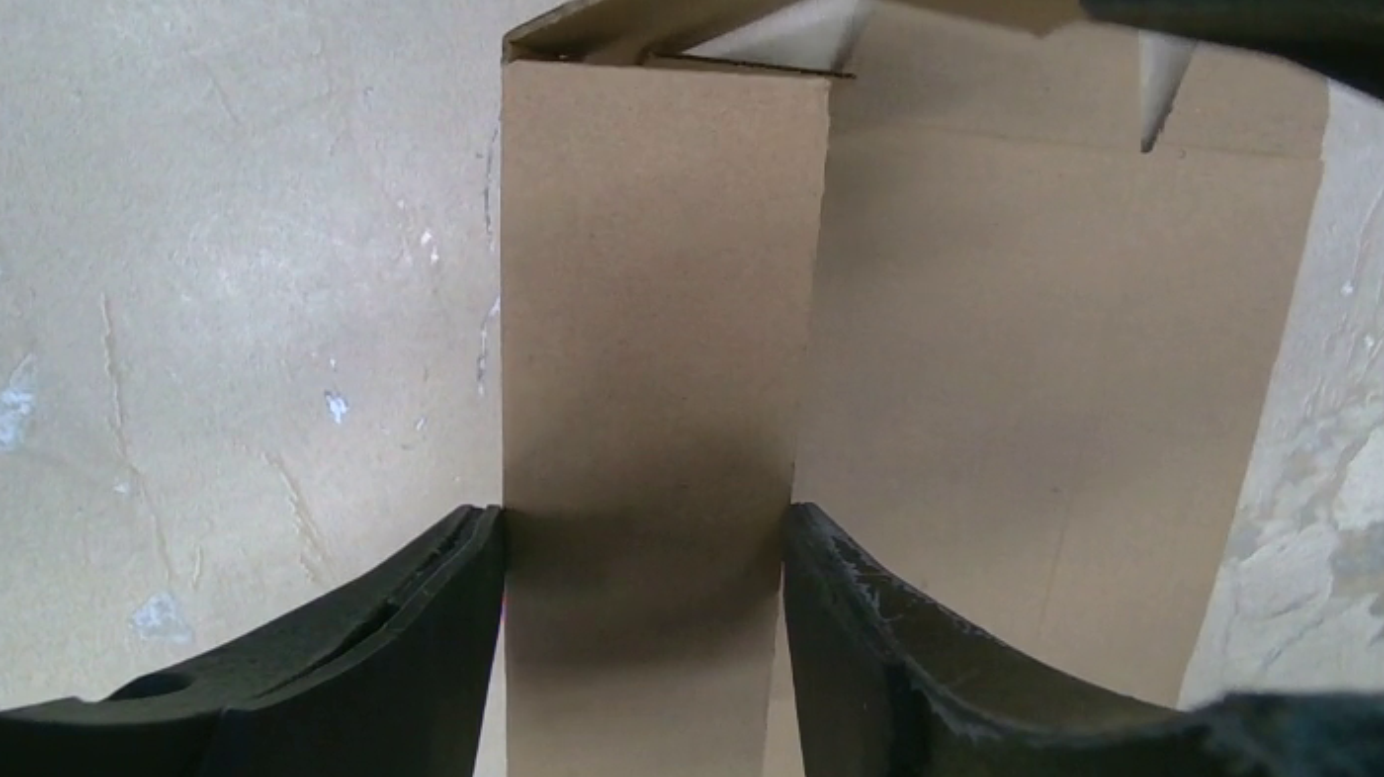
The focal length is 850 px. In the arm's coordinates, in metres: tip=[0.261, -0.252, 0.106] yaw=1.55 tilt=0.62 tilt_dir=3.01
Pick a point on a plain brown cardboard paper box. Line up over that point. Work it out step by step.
Plain brown cardboard paper box: pixel (1048, 281)
Spot straight below the gripper: (642, 523)
Offset right in the image ≈ 0.117 m
Offset up in the image ≈ 0.032 m
Image right, in the arm's axes = (cos(yaw), sin(yaw)) = (cos(1.55), sin(1.55)) = (0.021, 1.000)
Image up, in the arm's axes = (-sin(yaw), cos(yaw)) = (-1.000, 0.021)
Move = offset right × image right + offset up × image up = 0.117 × (0.021, 1.000) + 0.032 × (-1.000, 0.021) = (-0.030, 0.118) m
Target = tip + move = (0.261, -0.252) + (-0.030, 0.118) = (0.231, -0.134) m
Distance to move = √((-0.030)² + 0.118²) = 0.122 m
Lined up already (within 0.02 m)? 0.122 ≥ 0.02, so no
